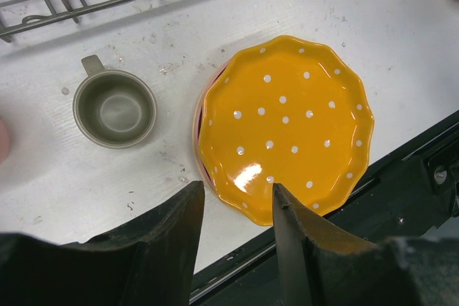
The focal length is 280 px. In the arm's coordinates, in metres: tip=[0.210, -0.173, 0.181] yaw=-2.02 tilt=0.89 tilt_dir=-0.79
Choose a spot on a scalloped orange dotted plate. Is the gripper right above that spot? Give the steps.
Scalloped orange dotted plate: at (289, 121)
Spot straight below the gripper: (185, 162)
Gap right in the picture: about 0.102 m
Gap up in the picture: about 0.046 m
Picture right, in the arm's axes = (cos(yaw), sin(yaw)) = (cos(-2.02), sin(-2.02)) = (-0.434, -0.901)
Picture up, in the arm's axes = (-sin(yaw), cos(yaw)) = (0.901, -0.434)
Move = gap right * picture right + gap up * picture up = 0.102 * (-0.434, -0.901) + 0.046 * (0.901, -0.434) = (-0.003, -0.112) m
Goal = tip + move = (0.210, -0.173) + (-0.003, -0.112) = (0.207, -0.285) m
Length of the move = sqrt((-0.003)^2 + (-0.112)^2) = 0.112 m
Lined up (within 0.02 m)? 0.112 >= 0.02, so no
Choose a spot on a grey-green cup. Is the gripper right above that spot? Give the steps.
Grey-green cup: at (114, 105)
Spot straight below the gripper: (185, 162)
Gap right in the picture: about -0.071 m
Gap up in the picture: about 0.060 m
Picture right, in the arm's axes = (cos(yaw), sin(yaw)) = (cos(-2.02), sin(-2.02)) = (-0.434, -0.901)
Picture up, in the arm's axes = (-sin(yaw), cos(yaw)) = (0.901, -0.434)
Move = gap right * picture right + gap up * picture up = -0.071 * (-0.434, -0.901) + 0.060 * (0.901, -0.434) = (0.085, 0.038) m
Goal = tip + move = (0.210, -0.173) + (0.085, 0.038) = (0.295, -0.135) m
Length of the move = sqrt(0.085^2 + 0.038^2) = 0.093 m
Lined up (within 0.02 m)? 0.093 >= 0.02, so no
